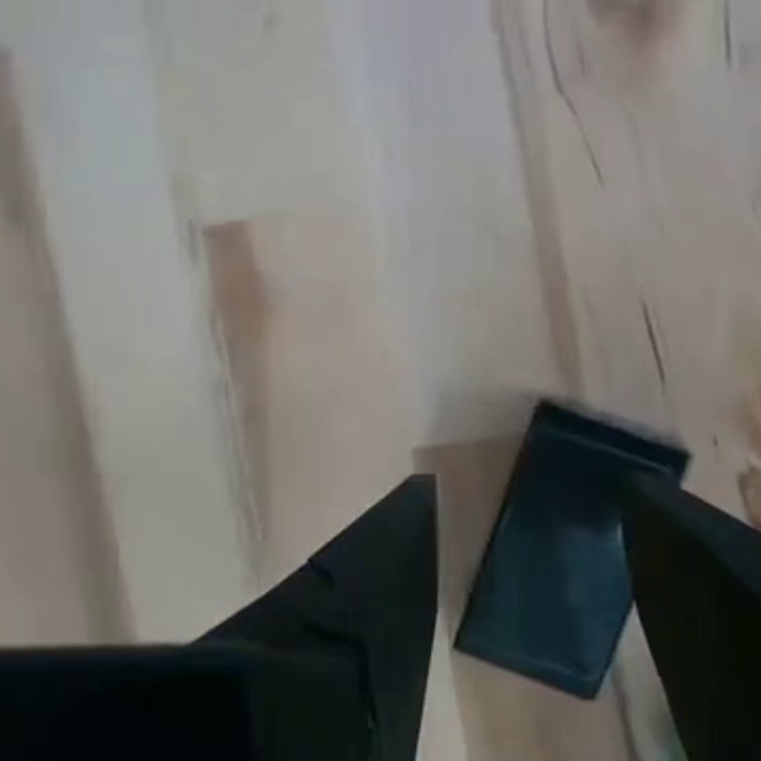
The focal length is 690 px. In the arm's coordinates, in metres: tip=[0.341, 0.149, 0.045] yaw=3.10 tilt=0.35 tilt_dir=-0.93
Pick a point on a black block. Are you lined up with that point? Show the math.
Black block: at (561, 554)
Going straight down, the gripper lands at: (571, 450)
Offset right in the picture ≈ -0.001 m
Offset up in the picture ≈ -0.024 m
Picture right, in the arm's axes = (cos(yaw), sin(yaw)) = (cos(3.10), sin(3.10)) = (-0.999, 0.042)
Picture up, in the arm's axes = (-sin(yaw), cos(yaw)) = (-0.042, -0.999)
Move = offset right * picture right + offset up * picture up = -0.001 * (-0.999, 0.042) + (-0.024) * (-0.042, -0.999) = (0.002, 0.024) m
Target = tip + move = (0.341, 0.149) + (0.002, 0.024) = (0.343, 0.173) m
Distance to move = sqrt(0.002^2 + 0.024^2) = 0.024 m
Lined up (within 0.02 m)? 0.024 >= 0.02, so no
